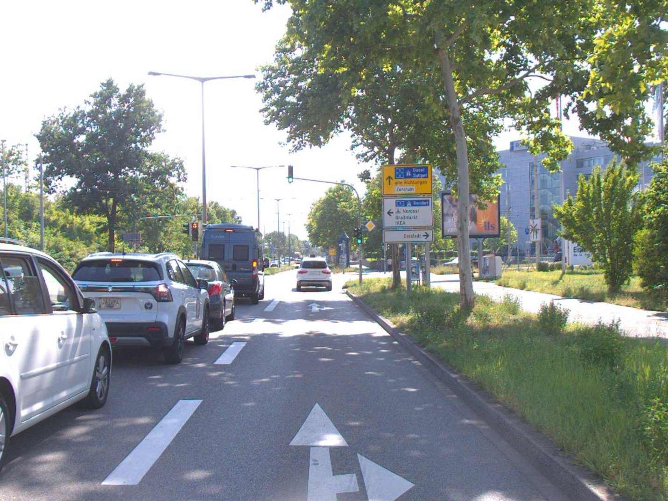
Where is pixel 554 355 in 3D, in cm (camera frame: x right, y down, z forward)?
(283, 128, 969)

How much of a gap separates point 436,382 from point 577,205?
21326 millimetres

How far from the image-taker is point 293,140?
31.9m

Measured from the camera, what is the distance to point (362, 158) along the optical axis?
34.0 metres

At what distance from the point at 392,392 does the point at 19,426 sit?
14.9 ft

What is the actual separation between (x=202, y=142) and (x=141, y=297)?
2794 centimetres

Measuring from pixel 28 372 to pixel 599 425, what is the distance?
4331mm

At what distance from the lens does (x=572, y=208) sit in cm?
3025

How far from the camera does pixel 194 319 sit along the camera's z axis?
12460 mm

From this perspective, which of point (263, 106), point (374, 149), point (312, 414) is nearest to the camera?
point (312, 414)

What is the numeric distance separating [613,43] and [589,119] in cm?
1215

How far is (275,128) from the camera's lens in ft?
103

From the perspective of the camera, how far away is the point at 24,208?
68447 mm

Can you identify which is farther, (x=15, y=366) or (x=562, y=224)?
(x=562, y=224)

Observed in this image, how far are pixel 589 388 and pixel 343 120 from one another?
26.5 meters

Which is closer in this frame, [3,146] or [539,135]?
[539,135]

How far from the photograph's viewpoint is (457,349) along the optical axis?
35.4 ft

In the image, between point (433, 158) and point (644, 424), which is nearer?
point (644, 424)

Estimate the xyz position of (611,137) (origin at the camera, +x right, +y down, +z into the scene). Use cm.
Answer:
(671, -261, 1830)

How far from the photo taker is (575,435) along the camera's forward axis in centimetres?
560

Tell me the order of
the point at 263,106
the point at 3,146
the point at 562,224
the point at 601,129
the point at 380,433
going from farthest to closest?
the point at 3,146 > the point at 263,106 > the point at 562,224 > the point at 601,129 > the point at 380,433

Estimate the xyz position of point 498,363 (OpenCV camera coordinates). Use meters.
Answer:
(1.91, 1.25, 8.73)

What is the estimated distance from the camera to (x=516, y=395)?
7.18 metres
